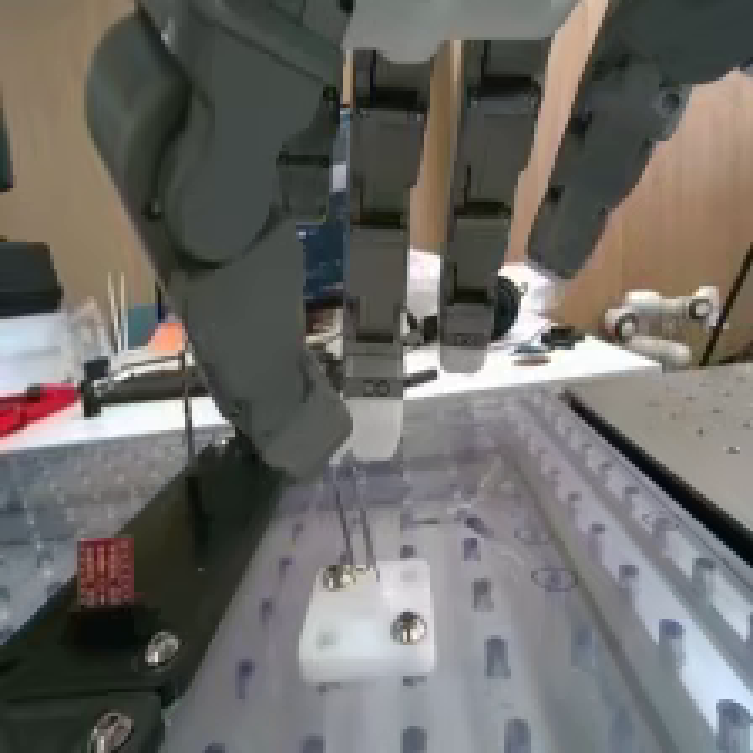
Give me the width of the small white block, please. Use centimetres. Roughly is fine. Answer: I'd put it at 4 cm.
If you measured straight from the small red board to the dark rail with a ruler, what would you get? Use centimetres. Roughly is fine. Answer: ~3 cm
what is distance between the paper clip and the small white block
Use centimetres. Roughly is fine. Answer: 8 cm
